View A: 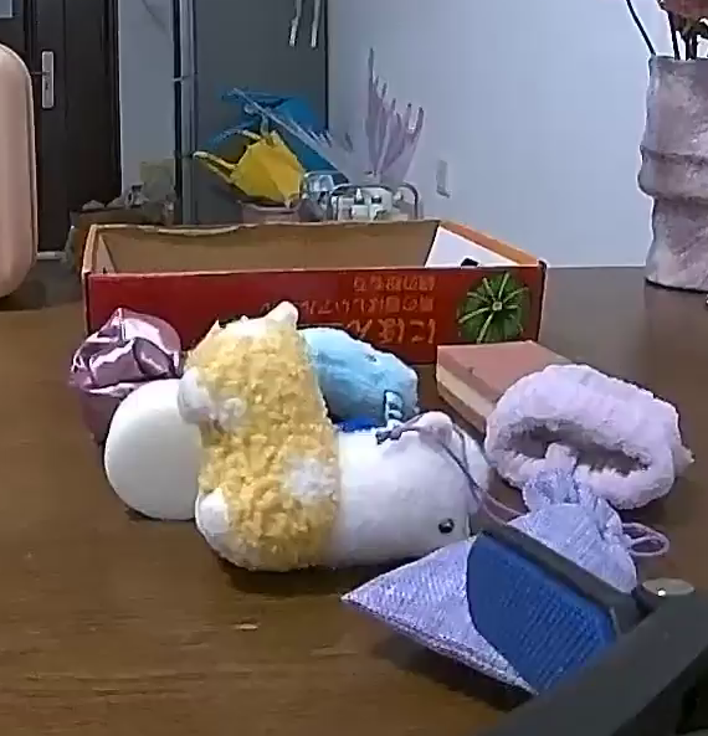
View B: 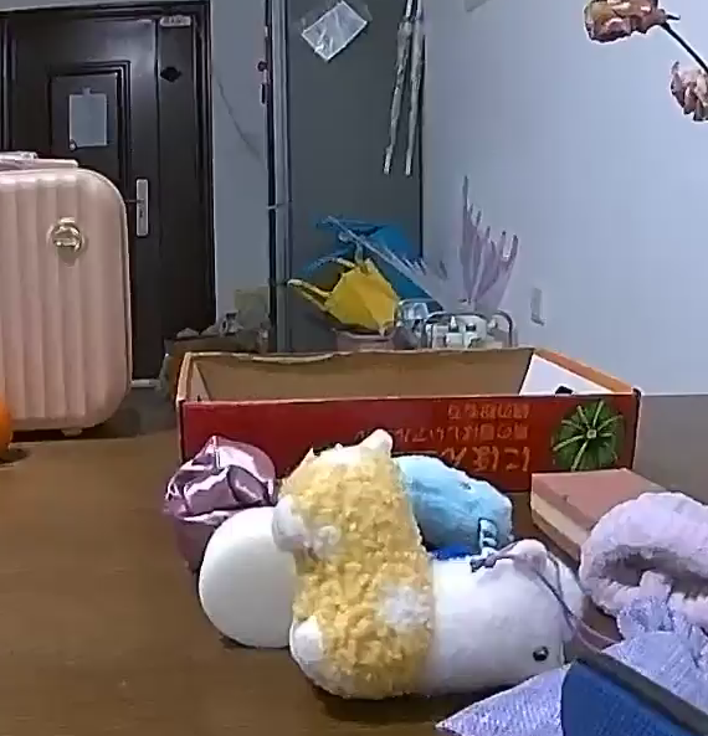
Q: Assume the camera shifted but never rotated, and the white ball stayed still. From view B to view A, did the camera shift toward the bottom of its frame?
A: yes
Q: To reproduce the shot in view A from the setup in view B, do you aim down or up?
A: down
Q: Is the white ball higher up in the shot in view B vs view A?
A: no
